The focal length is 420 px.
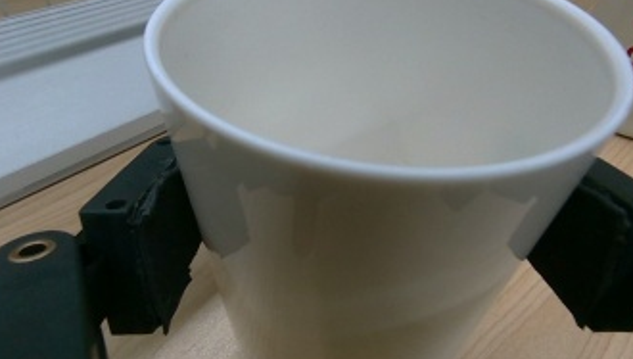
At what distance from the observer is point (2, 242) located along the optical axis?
0.156m

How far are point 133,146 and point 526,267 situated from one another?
0.574 feet

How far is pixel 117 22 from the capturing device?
26.1 centimetres

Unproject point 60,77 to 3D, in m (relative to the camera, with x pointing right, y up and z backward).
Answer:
(-0.131, 0.052, -0.215)

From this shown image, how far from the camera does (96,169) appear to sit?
0.602ft

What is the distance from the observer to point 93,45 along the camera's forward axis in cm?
23.9

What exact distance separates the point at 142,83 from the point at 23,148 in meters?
0.062

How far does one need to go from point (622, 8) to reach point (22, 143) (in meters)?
0.280

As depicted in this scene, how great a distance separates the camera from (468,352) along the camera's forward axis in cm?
13.1

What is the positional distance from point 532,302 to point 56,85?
233mm

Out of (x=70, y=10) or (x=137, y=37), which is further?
(x=70, y=10)

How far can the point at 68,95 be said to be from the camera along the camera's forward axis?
204 mm

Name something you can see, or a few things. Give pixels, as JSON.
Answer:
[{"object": "white cup", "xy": [382, 131]}]

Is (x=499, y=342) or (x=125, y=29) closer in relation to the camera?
(x=499, y=342)

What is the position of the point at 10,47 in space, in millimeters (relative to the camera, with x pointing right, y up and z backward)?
(-172, 74, -235)

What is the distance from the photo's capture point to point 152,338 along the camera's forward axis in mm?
133

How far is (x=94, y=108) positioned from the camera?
0.646 feet

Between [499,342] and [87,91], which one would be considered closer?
[499,342]
